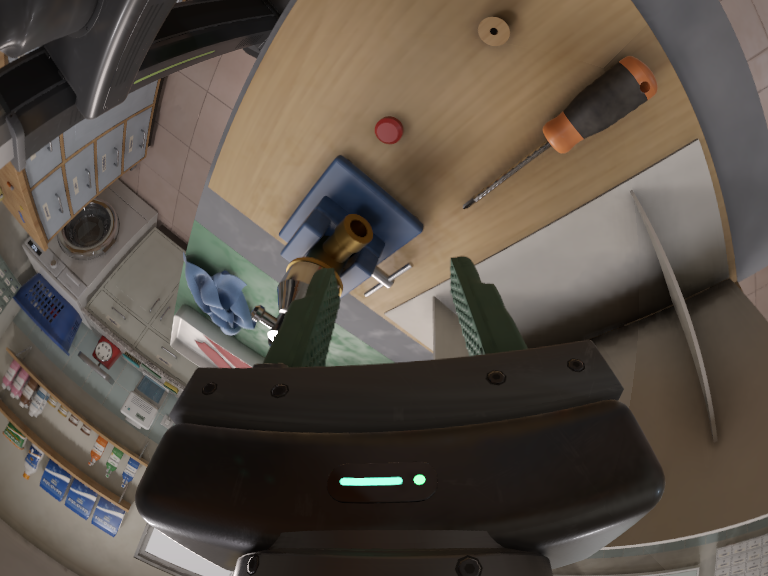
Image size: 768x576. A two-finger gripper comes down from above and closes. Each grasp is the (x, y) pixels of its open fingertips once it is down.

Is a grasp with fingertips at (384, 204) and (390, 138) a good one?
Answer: No

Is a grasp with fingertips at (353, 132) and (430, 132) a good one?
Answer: Yes

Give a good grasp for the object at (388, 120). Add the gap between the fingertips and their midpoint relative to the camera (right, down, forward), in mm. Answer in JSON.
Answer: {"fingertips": [[369, 113], [410, 145]], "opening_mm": 45, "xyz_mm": [5, -135, 253]}

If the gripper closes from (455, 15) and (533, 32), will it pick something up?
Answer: Yes

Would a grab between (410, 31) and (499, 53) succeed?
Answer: No

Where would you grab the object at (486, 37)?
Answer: [[477, 53], [509, 8]]

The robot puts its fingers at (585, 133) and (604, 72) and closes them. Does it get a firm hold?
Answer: No

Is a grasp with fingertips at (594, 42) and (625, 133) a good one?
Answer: Yes

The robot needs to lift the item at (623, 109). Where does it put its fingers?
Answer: [[573, 76], [614, 129]]

